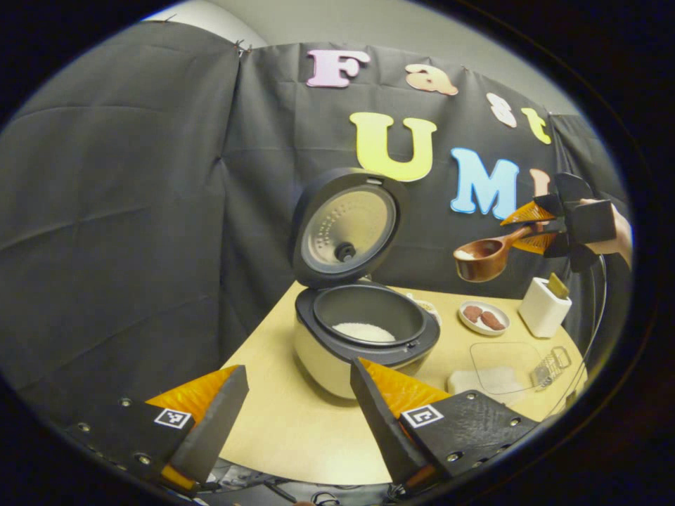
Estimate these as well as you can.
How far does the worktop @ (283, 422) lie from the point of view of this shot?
~285 mm
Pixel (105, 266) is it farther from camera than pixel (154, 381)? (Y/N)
N
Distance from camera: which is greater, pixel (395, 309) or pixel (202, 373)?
Pixel (202, 373)
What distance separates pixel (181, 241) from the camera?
~647 mm
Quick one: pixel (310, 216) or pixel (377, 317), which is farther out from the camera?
Pixel (377, 317)
